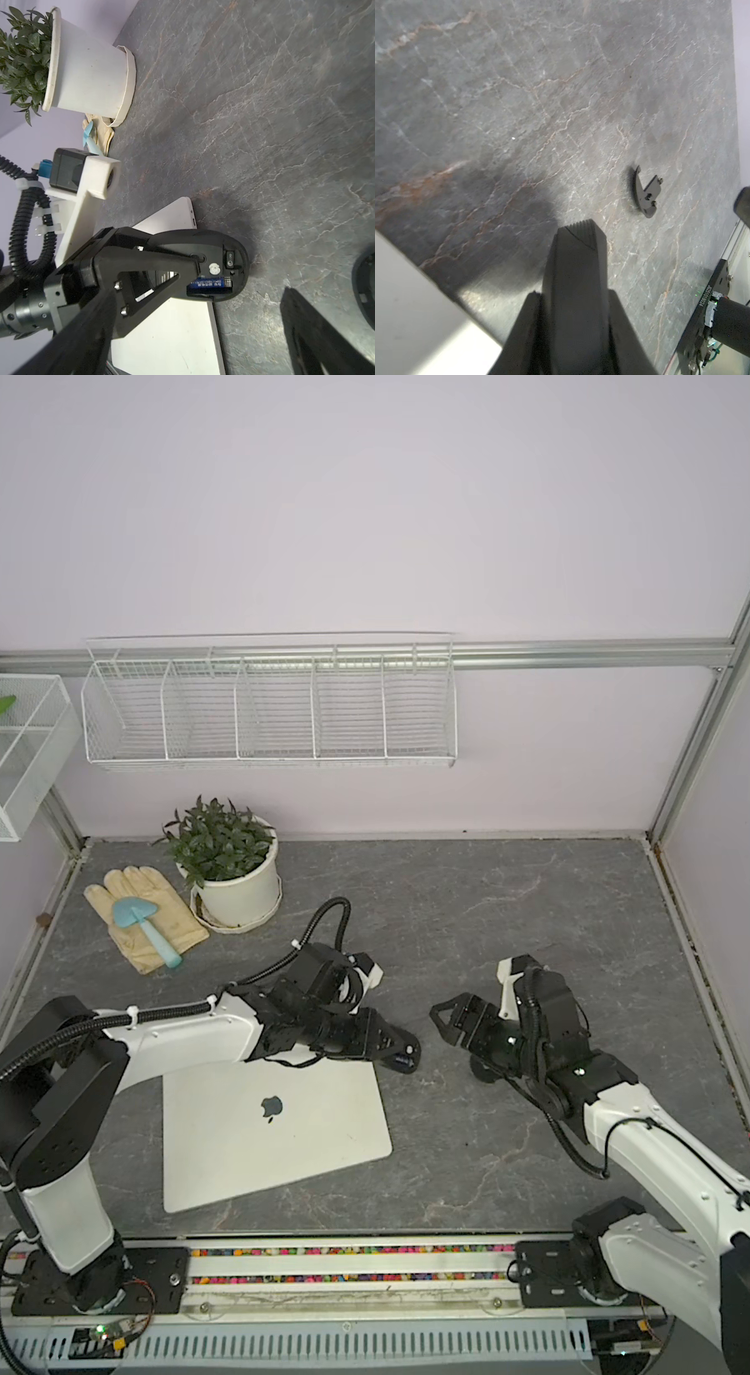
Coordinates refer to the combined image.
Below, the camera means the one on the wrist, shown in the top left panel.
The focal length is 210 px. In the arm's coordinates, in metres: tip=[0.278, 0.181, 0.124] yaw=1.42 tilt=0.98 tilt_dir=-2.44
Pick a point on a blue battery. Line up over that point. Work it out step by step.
Blue battery: pixel (208, 285)
Going straight down, the gripper lands at: (302, 261)
Gap right in the picture ≈ -0.061 m
Gap up in the picture ≈ -0.022 m
Picture right, in the arm's axes = (cos(yaw), sin(yaw)) = (cos(1.42), sin(1.42)) = (0.150, 0.989)
Picture up, in the arm's axes = (-sin(yaw), cos(yaw)) = (-0.989, 0.150)
Move = gap right × picture right + gap up × picture up = -0.061 × (0.150, 0.989) + (-0.022) × (-0.989, 0.150) = (0.013, -0.064) m
Target = tip + move = (0.278, 0.181) + (0.013, -0.064) = (0.291, 0.117) m
Length of the move = √(0.013² + (-0.064)²) = 0.065 m
Lined up to begin with (within 0.02 m)? 0.065 ≥ 0.02, so no
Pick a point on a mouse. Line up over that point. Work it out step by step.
Mouse: pixel (216, 240)
Going straight down, the gripper lands at: (302, 261)
Gap right in the picture ≈ -0.049 m
Gap up in the picture ≈ 0.015 m
Picture right, in the arm's axes = (cos(yaw), sin(yaw)) = (cos(1.42), sin(1.42)) = (0.150, 0.989)
Picture up, in the arm's axes = (-sin(yaw), cos(yaw)) = (-0.989, 0.150)
Move = gap right × picture right + gap up × picture up = -0.049 × (0.150, 0.989) + 0.015 × (-0.989, 0.150) = (-0.022, -0.046) m
Target = tip + move = (0.278, 0.181) + (-0.022, -0.046) = (0.256, 0.135) m
Length of the move = √((-0.022)² + (-0.046)²) = 0.051 m
Lined up to begin with (within 0.02 m)? 0.051 ≥ 0.02, so no
